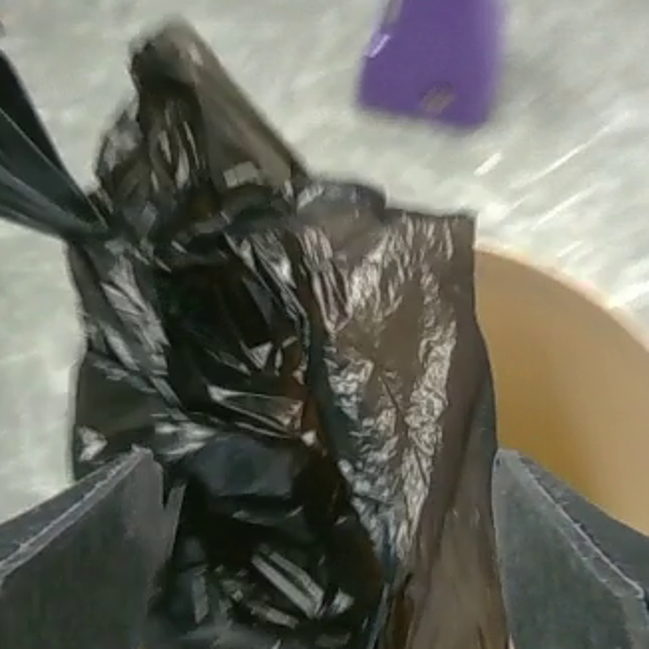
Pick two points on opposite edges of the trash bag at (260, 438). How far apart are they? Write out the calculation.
Real size ≈ 14.9 cm
Edges: (73, 449), (495, 425)
Apparent size = √((495 − 73)² + (449 − 425)²) = 423 px
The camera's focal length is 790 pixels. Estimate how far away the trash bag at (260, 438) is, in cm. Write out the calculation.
Depth = focal length × real size / apparent size = 790 × 14.9 / 423 = 27.8 cm
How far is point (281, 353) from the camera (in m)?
0.27
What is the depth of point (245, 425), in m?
0.26
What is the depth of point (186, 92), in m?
0.30
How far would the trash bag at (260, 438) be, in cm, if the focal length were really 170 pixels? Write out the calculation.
Depth = focal length × real size / apparent size = 170 × 14.9 / 423 = 6.0 cm
